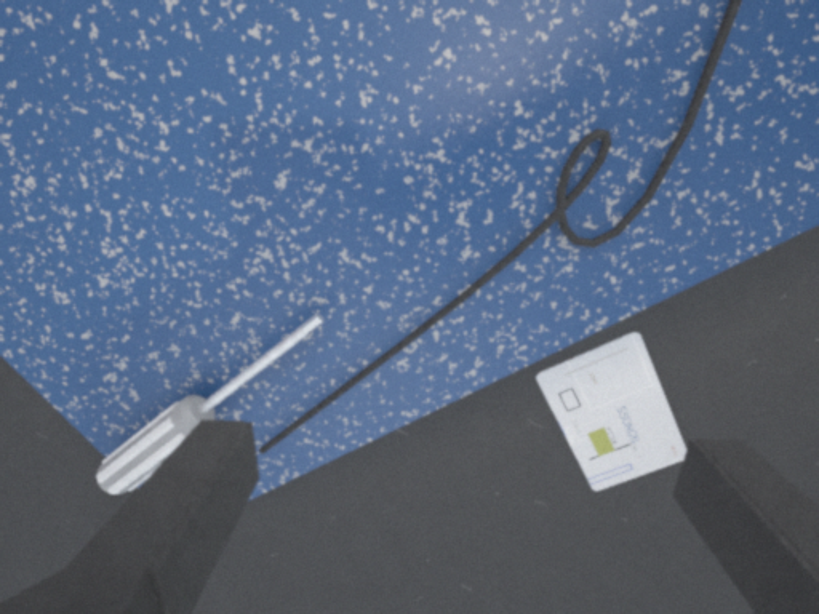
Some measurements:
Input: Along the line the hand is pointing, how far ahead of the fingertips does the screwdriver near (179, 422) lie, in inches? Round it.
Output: 4 inches
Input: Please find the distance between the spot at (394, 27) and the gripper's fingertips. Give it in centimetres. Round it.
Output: 16 centimetres
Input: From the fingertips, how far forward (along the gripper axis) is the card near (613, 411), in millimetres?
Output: 123 millimetres
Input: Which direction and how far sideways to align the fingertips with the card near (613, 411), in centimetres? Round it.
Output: right: 9 centimetres
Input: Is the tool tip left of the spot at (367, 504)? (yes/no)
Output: no
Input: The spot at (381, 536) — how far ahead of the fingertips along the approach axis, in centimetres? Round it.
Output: 13 centimetres
